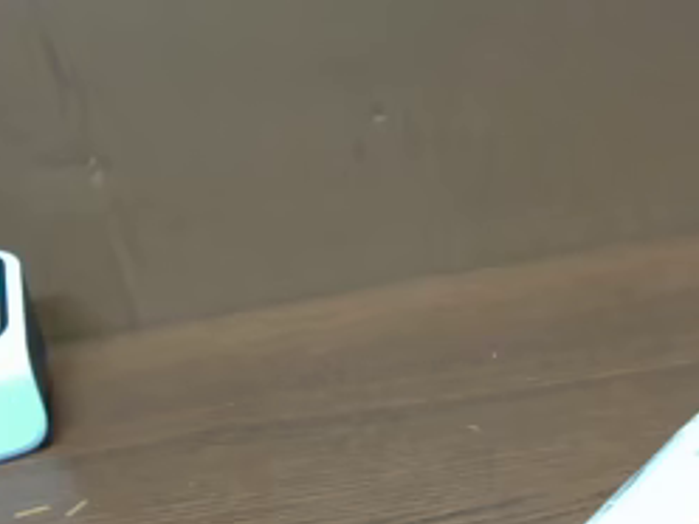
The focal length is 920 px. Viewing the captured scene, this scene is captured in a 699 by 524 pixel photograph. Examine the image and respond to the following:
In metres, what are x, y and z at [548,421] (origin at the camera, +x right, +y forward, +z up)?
(0.097, 0.447, -0.078)

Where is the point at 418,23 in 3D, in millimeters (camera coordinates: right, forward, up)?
(42, 577, 146)

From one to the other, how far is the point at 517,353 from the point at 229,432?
0.165m

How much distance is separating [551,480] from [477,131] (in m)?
0.269

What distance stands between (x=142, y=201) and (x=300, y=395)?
0.636 ft

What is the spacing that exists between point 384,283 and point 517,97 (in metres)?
0.152

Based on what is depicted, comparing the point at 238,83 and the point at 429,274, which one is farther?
the point at 429,274

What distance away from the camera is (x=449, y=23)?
1.892 ft

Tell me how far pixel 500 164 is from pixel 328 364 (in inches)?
7.09

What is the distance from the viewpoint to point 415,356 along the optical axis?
53.1 centimetres

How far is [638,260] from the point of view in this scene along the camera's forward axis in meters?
0.595

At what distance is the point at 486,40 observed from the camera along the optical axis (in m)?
0.581

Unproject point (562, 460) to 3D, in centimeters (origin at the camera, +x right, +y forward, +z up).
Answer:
(9.7, 41.6, -9.1)

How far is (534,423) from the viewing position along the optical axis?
1.466 ft

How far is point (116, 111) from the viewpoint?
597 mm

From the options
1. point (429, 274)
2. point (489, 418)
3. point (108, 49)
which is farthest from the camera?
point (429, 274)

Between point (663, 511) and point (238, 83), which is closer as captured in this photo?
point (663, 511)

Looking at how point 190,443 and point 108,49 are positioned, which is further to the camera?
point 108,49

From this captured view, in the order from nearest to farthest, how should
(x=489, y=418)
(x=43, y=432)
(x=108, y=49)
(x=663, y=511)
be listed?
(x=663, y=511), (x=489, y=418), (x=43, y=432), (x=108, y=49)

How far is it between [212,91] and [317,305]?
157 mm

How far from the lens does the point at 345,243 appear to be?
24.84 inches

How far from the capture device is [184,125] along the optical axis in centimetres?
60.0

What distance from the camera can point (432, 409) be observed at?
0.475m
